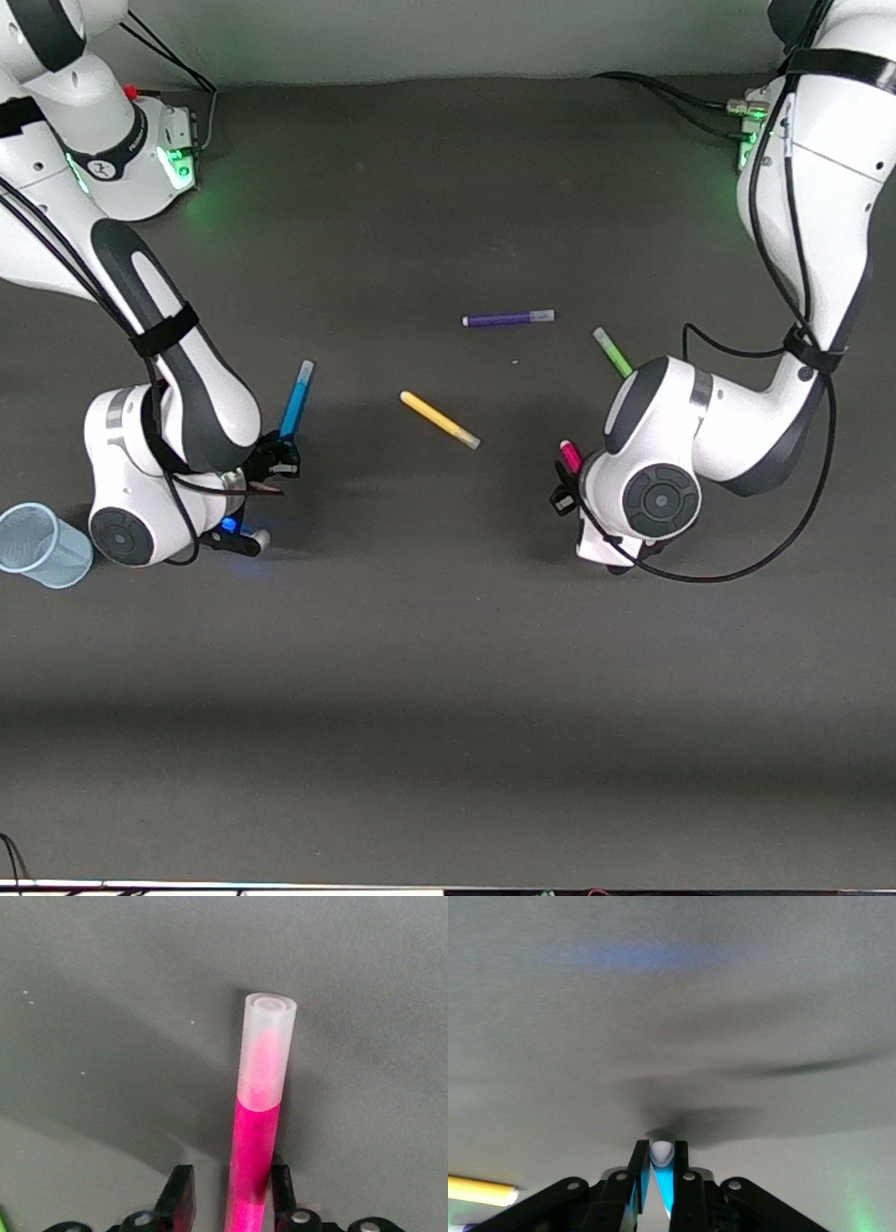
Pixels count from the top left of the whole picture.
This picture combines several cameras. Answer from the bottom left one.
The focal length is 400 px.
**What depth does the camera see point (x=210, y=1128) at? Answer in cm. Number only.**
15.8

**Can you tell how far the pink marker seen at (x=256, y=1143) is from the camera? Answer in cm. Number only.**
14.1

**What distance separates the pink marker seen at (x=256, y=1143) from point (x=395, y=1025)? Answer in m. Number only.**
0.061

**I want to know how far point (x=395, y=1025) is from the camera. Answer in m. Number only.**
0.120

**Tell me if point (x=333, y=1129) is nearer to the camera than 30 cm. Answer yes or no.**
Yes

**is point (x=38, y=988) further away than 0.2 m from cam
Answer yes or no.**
No

